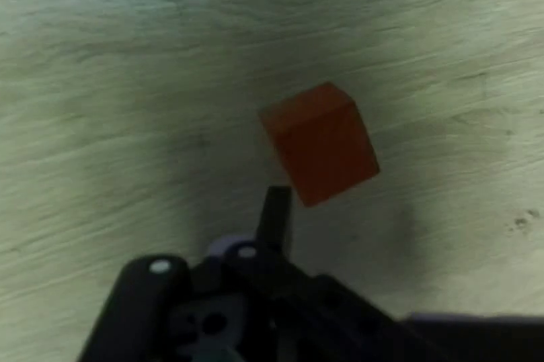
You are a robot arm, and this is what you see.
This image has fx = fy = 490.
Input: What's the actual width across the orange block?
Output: 4 cm
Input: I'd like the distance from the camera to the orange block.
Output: 21 cm
